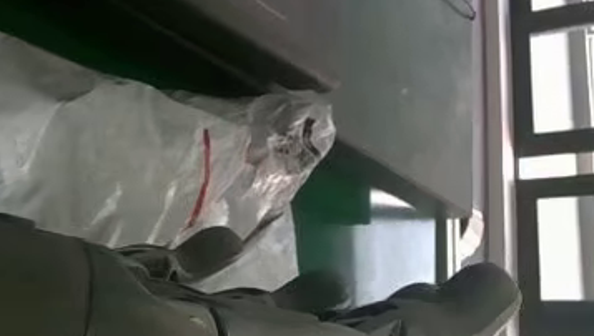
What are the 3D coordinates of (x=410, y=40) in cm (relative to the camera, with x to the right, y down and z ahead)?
(8.7, -9.7, 53.8)

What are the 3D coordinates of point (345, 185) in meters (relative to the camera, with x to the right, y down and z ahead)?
(0.035, 0.012, 0.517)

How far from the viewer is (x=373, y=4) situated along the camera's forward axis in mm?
490

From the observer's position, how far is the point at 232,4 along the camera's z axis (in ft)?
1.029

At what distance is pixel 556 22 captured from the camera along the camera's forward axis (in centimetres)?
256.6

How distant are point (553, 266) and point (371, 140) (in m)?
2.163

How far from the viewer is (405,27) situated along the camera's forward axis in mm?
531

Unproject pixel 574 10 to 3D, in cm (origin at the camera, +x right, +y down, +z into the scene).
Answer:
(103.1, -58.2, 257.8)

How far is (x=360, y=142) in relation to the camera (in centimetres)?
46.3

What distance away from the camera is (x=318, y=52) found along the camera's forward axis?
14.55 inches

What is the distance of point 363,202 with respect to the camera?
1.778ft

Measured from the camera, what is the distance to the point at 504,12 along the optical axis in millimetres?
2379

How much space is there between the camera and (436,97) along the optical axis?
57.2 cm

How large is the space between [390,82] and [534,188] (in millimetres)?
2112
